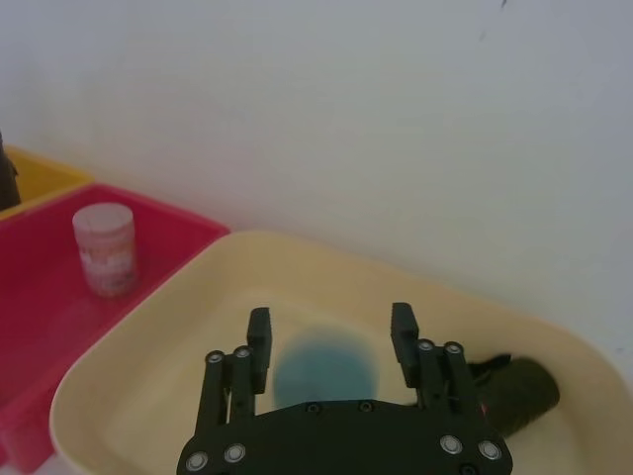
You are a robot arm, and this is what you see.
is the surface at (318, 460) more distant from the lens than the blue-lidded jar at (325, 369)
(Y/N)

N

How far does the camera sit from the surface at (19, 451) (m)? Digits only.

0.225

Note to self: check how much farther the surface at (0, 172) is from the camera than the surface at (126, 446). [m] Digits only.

0.122

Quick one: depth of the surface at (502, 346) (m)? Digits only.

0.348

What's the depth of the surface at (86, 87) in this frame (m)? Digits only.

0.448

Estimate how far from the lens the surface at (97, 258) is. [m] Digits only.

0.344

